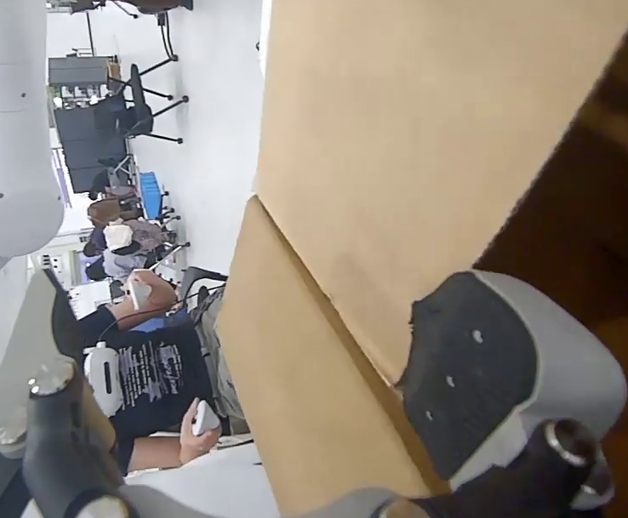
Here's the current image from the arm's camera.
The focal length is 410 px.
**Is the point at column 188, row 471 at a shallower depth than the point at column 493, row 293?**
no

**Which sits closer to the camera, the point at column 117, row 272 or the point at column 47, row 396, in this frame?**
the point at column 47, row 396

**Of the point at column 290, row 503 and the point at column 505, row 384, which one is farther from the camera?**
the point at column 290, row 503

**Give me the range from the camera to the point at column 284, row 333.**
approx. 18.4 centimeters

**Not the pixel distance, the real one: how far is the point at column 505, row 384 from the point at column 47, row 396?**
approx. 8.9 centimeters

